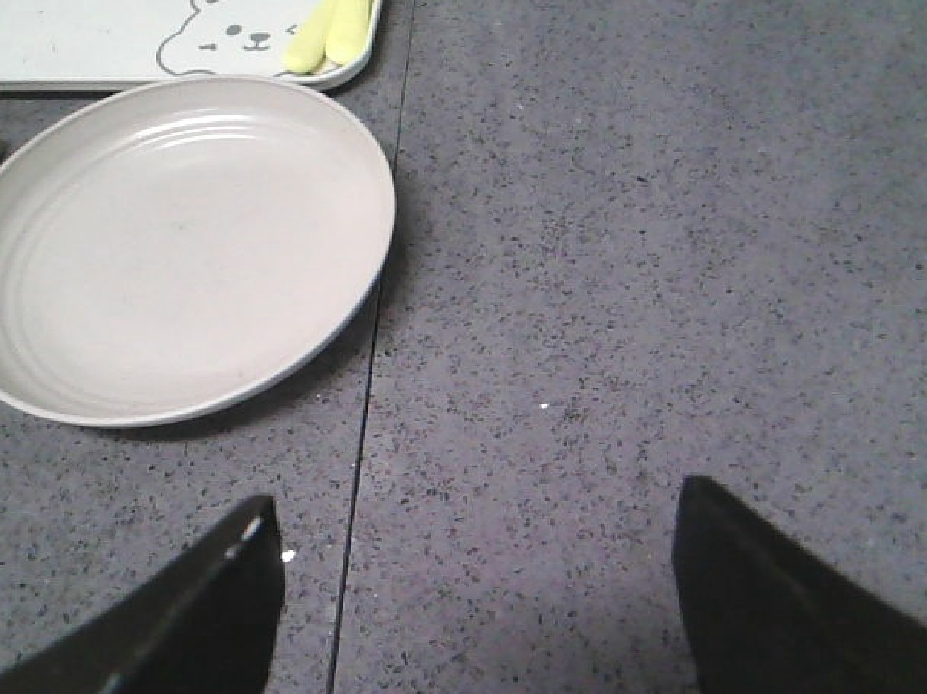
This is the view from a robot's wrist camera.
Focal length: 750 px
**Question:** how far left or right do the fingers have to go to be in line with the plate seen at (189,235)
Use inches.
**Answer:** Left: 5 inches

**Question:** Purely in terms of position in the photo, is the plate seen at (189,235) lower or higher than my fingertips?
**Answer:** Higher

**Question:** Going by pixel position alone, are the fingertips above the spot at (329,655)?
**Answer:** Yes

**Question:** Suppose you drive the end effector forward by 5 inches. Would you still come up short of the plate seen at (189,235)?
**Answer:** Yes

